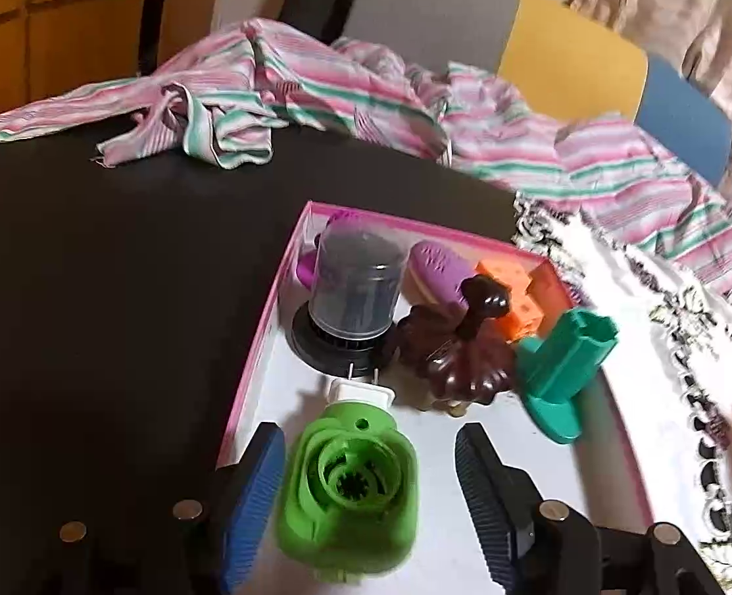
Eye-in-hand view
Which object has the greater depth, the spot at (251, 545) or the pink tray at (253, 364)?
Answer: The pink tray at (253, 364)
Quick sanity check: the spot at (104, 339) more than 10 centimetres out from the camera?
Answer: Yes
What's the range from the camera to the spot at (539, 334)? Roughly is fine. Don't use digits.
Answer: Twenty-six centimetres
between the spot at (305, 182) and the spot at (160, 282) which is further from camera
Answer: The spot at (305, 182)
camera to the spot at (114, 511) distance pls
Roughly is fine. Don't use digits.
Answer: Twelve centimetres
